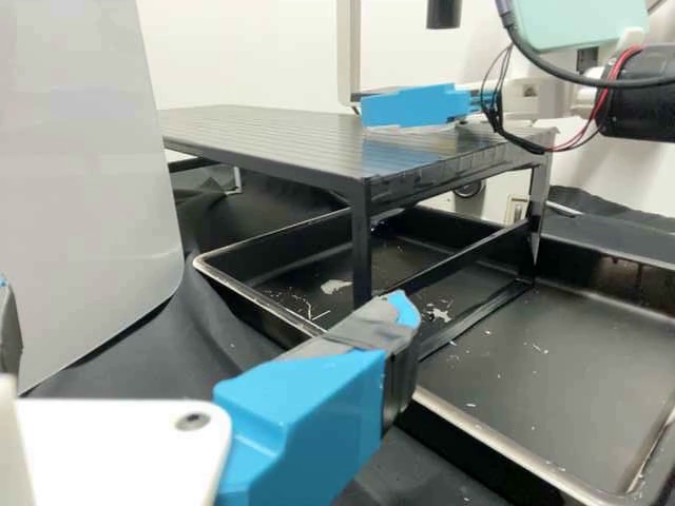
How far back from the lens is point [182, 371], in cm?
Around 34.8 cm.
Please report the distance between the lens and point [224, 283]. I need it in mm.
Maybe 405 mm.
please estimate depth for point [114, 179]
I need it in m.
About 0.371 m from the camera.
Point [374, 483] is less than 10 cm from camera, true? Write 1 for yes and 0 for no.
0
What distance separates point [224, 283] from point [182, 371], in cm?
approx 8.5 cm
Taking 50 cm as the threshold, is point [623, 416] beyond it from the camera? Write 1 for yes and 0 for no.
0
